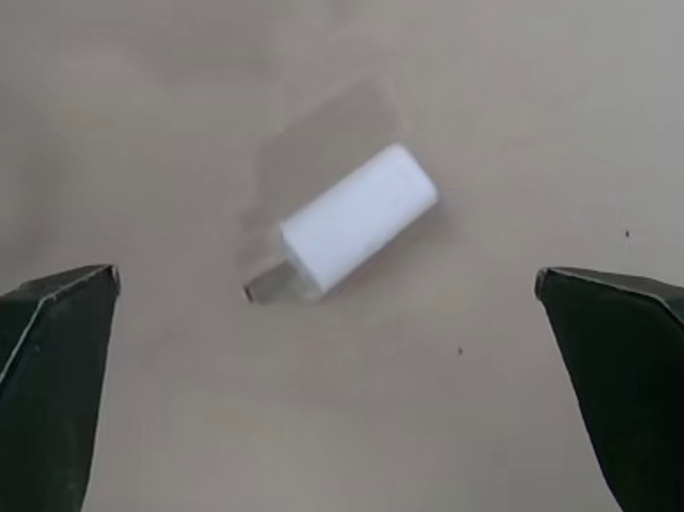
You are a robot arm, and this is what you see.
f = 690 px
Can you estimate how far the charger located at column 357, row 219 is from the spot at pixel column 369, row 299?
34 mm

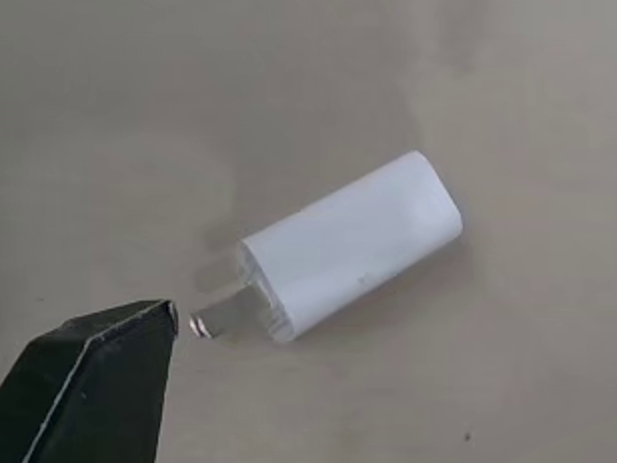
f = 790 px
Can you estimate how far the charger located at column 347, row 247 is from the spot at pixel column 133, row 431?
88 mm

